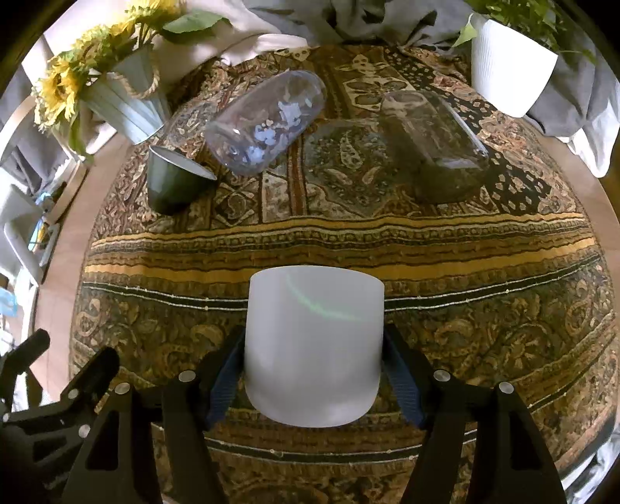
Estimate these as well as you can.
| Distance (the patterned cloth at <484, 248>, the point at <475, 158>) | 6.8 cm |
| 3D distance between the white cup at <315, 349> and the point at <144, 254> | 20.0 cm |
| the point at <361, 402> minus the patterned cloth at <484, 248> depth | -6.2 cm |
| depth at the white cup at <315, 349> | 8.3 cm |
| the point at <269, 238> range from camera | 17.6 cm |
